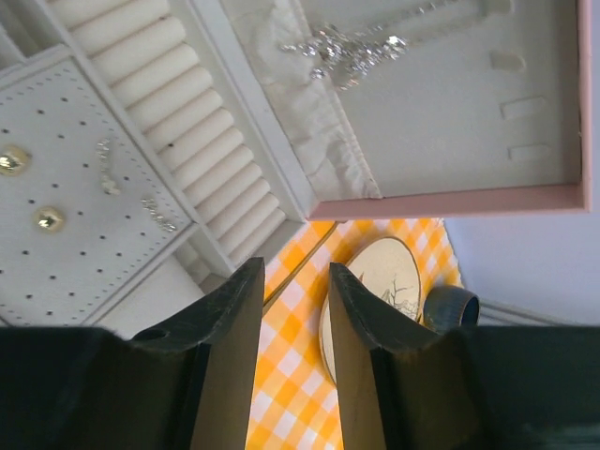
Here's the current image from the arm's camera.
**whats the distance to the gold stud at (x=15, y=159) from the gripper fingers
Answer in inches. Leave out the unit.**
5.0

